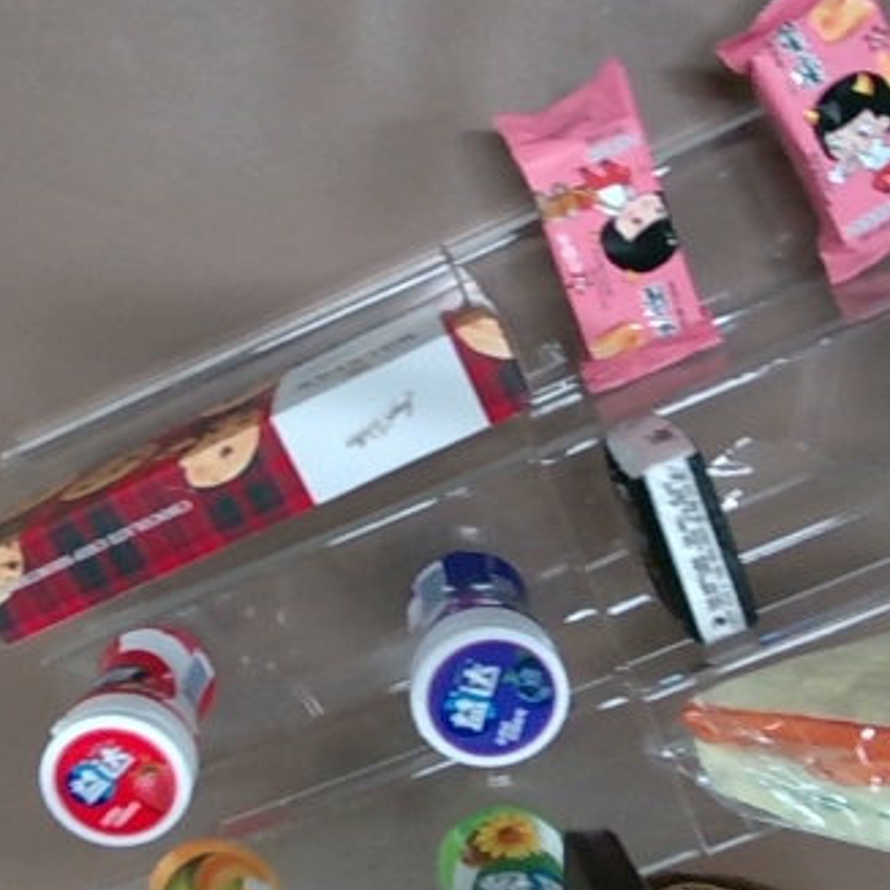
If the end effector travels 40 centimetres straight along where it's pointed, does it stop short of the small yogurt cups at 488,687?
Answer: no
For alignment with the small yogurt cups at 488,687, what lateral step should the arm take? Use cm. Answer in a sentence.
Answer: The side-to-side move that centers the gripper on the small yogurt cups at 488,687 is 6.1 centimetres to the right.
